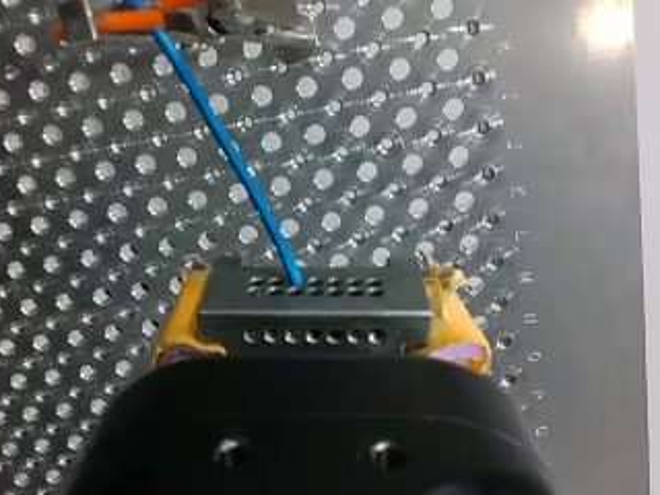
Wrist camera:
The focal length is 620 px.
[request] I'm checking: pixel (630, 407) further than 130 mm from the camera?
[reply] Yes.
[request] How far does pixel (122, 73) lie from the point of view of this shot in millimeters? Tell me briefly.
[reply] From the lens, pixel (122, 73) is about 277 mm away.
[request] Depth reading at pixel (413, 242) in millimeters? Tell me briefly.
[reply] The scene depth at pixel (413, 242) is 290 mm.
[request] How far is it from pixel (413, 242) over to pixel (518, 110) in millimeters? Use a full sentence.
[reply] A string stretched from pixel (413, 242) to pixel (518, 110) would measure 75 mm.
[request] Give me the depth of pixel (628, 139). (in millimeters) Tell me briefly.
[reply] The z-distance from the camera to pixel (628, 139) is 287 mm.
